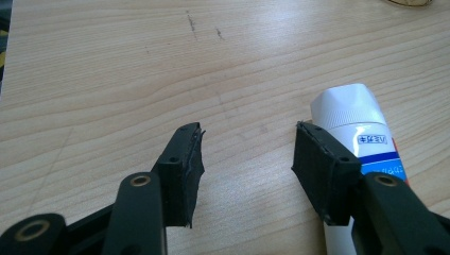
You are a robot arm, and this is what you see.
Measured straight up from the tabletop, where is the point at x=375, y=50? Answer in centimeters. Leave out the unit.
0.0

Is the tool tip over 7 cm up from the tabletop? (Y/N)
N

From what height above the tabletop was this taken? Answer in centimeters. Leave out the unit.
13.7

